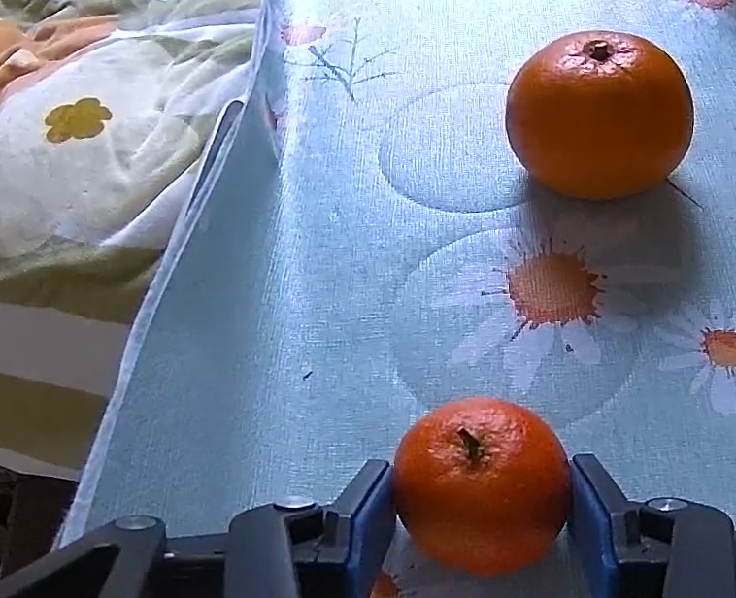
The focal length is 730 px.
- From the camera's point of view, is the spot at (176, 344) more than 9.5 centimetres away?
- yes
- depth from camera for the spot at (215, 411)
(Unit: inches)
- approximately 7 inches
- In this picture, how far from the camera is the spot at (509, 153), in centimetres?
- approximately 24 centimetres
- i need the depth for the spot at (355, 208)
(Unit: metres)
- approximately 0.23 metres
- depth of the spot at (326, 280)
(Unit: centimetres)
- approximately 22 centimetres
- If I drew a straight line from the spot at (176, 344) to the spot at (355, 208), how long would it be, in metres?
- approximately 0.09 metres
